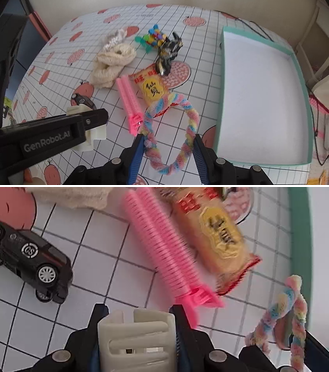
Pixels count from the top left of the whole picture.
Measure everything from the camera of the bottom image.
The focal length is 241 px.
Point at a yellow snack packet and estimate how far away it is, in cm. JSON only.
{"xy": [211, 232], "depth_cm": 15.9}
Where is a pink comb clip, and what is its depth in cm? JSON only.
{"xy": [164, 243], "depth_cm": 15.3}
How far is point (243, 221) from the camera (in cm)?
20.2
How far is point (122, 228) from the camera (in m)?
0.174
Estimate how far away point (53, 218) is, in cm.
16.6
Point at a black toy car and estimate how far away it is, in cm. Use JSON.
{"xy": [25, 255], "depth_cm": 12.5}
